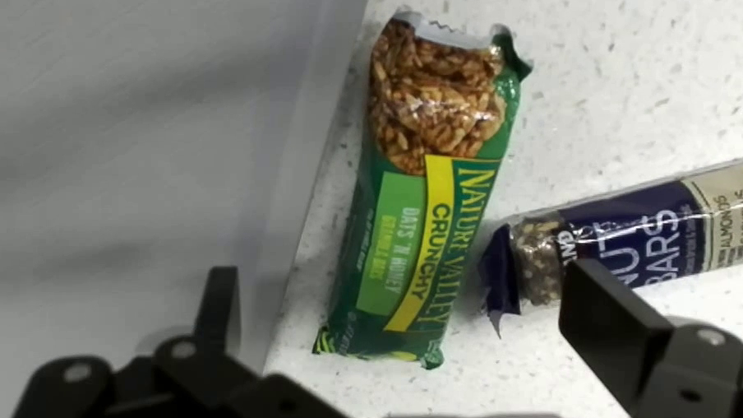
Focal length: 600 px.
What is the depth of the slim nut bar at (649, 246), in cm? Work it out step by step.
Physical size ≈ 3.3 cm
Opposite edges: (634, 186), (659, 282)
Apparent size = √((659 - 634)² + (282 - 186)²) = 99 px
Distance = focal length · physical size / apparent size = 600 · 3.3 / 99 = 20.0 cm
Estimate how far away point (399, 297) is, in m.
0.20
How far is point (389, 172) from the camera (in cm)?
17.6
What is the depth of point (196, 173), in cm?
20.2
